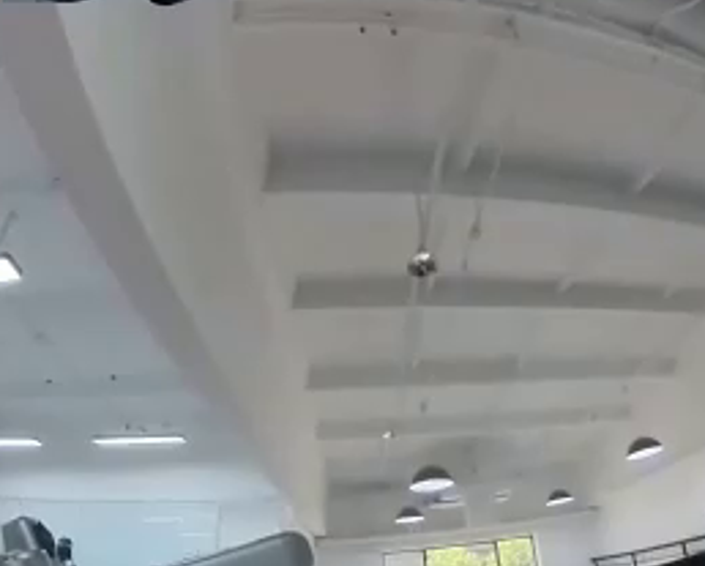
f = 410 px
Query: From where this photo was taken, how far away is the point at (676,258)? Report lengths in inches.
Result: Approximately 141.6 inches
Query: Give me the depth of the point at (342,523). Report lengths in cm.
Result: Approximately 657.1 centimeters
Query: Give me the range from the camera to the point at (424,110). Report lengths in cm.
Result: Approximately 262.0 centimeters
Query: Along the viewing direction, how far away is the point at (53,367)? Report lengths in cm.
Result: Approximately 489.4 centimeters
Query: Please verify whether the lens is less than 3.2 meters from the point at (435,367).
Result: Nope
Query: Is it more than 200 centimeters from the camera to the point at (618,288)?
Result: Yep
